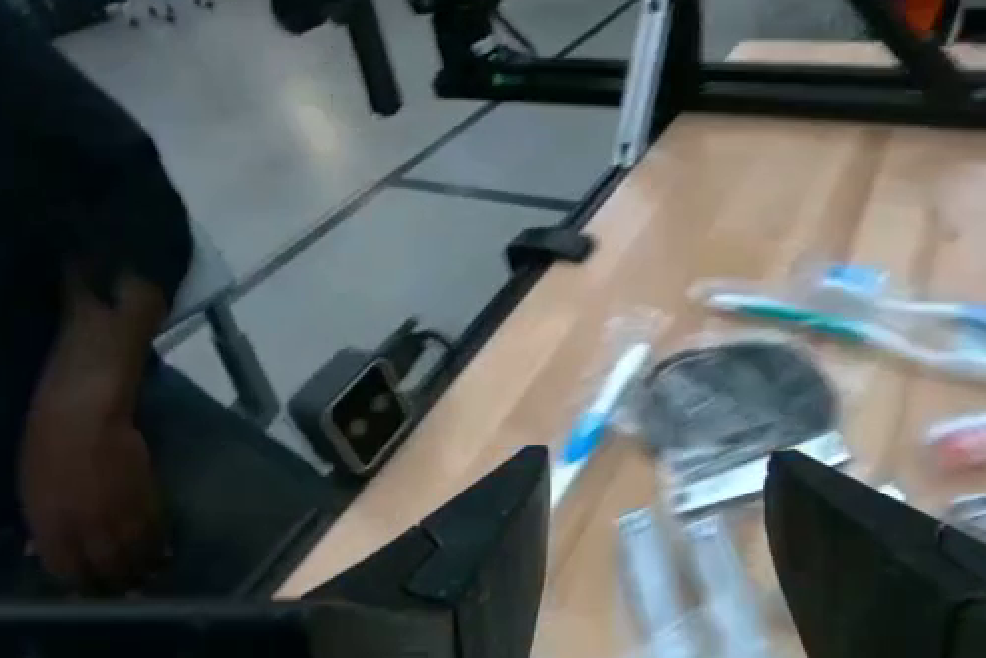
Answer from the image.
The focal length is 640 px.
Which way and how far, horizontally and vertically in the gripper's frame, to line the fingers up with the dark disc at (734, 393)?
The sideways and vertical offset from the gripper's axis to the dark disc at (734, 393) is 5.8 centimeters right and 6.8 centimeters down.
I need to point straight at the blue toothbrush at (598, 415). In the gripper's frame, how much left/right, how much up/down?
Move the gripper 0.7 centimeters left and 8.2 centimeters down.
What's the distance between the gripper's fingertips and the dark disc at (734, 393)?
It measures 20.8 centimeters.
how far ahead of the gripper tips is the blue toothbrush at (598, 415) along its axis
19.2 centimeters or so.
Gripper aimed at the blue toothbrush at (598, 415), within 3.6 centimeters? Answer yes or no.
No.
